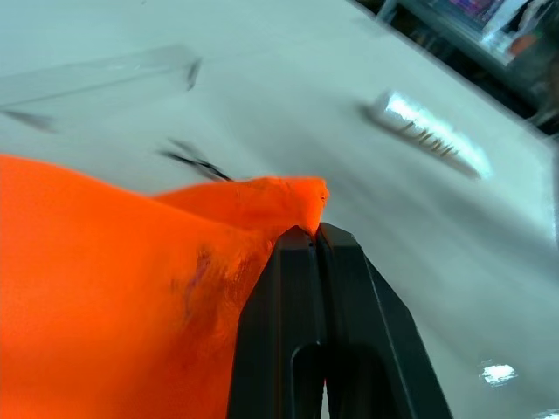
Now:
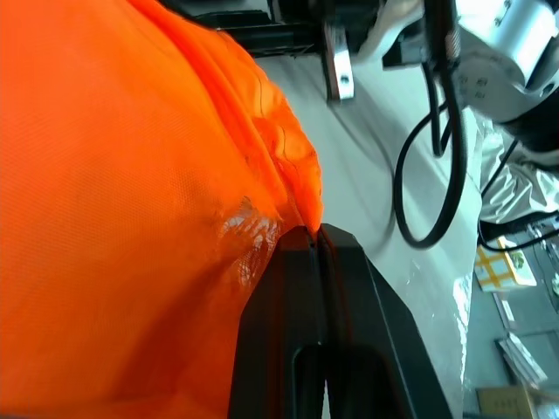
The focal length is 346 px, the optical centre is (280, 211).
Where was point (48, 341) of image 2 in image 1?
out of view
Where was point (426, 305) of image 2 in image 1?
[501, 390]
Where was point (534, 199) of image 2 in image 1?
out of view
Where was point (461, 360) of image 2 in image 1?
out of view
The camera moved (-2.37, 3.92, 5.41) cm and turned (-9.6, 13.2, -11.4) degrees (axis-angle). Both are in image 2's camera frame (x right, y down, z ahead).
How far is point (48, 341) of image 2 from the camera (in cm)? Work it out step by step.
Match in image 1: out of view, so can't triangulate
Depth ≈ 7.6 cm
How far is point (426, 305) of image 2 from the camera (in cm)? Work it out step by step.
Match in image 1: (501, 390)
Lens distortion: small
Without the rotation = (501, 390) rotated by (9.6, -13.2, 11.4) degrees = (364, 335)
Disparity in x = 364 − 426 = -62 px
Pixels from centre = 364 − 280 = 84 px
Depth = (focal length × move right − pixels from centre × move ahead) ÷ disparity = (346 × (-2.37) − 84 × 5.41) ÷ (-62) = (-820.02 − 454.44) ÷ (-62) = -1274.46 ÷ (-62) = 20.6 cm
